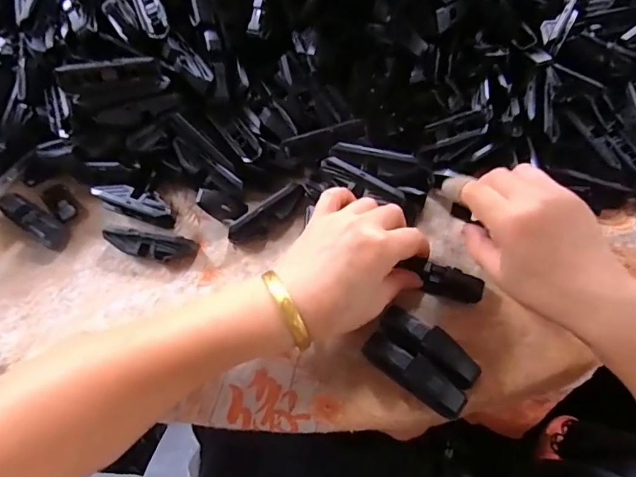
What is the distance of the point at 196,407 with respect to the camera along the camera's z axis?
29.0 cm

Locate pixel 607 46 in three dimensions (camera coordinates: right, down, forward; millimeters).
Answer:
(259, -171, 357)

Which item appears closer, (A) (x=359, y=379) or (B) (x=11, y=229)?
(A) (x=359, y=379)

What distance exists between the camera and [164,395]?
266mm

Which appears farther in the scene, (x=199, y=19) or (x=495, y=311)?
(x=199, y=19)

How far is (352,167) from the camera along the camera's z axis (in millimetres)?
331

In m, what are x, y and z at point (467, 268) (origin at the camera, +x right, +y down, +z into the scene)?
(0.117, 0.024, 0.320)

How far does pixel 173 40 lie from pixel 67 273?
8.34 inches

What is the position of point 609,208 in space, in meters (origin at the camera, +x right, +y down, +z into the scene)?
(0.237, -0.025, 0.326)

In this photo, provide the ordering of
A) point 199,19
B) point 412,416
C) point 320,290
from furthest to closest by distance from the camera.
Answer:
point 199,19 → point 412,416 → point 320,290

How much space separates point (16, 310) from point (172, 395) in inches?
6.25

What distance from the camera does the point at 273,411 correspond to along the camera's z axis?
28.6 cm

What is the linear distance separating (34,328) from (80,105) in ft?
0.578

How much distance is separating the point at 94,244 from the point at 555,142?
38.6 cm

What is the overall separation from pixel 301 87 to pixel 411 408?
0.863 feet

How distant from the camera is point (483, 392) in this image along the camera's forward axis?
281mm

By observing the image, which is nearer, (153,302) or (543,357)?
(543,357)

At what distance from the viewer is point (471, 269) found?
31.9 centimetres

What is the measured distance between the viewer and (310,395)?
289mm

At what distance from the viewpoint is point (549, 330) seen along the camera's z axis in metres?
0.292

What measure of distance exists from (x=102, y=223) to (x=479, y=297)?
1.020ft

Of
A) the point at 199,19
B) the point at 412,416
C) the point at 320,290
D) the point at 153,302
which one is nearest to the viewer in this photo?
the point at 320,290

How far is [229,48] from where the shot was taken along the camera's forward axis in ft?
1.205
